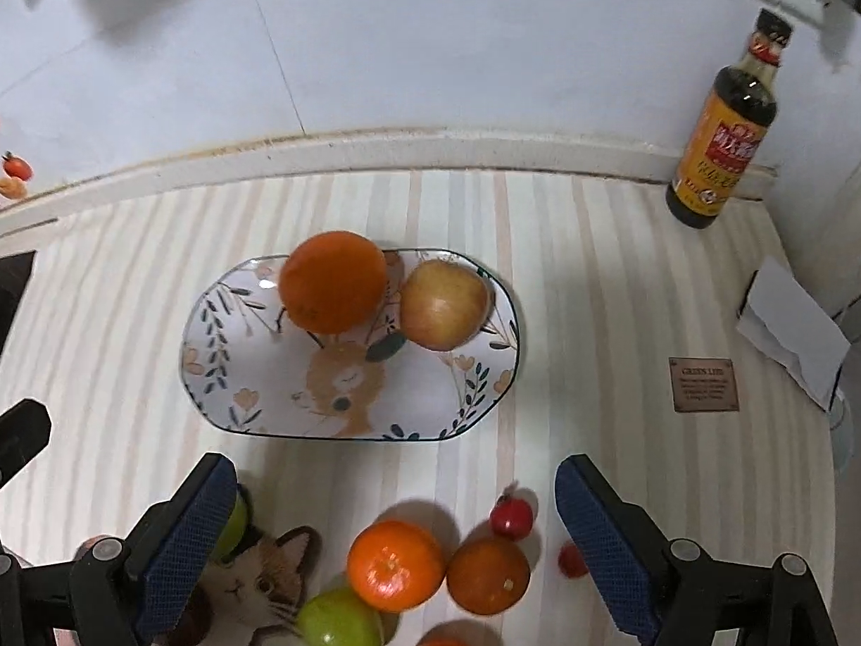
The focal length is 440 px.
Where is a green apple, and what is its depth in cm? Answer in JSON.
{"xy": [340, 628], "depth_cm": 23.3}
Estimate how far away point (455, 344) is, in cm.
31.5
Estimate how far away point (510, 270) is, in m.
0.374
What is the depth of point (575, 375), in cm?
32.9
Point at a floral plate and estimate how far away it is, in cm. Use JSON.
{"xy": [254, 373], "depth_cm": 35.4}
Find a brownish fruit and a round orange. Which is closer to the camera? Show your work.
Brownish fruit: pixel (445, 301), depth ≈ 29.6 cm
Round orange: pixel (395, 564), depth ≈ 24.6 cm
Compare the depths: 24.6 < 29.6
Answer: round orange
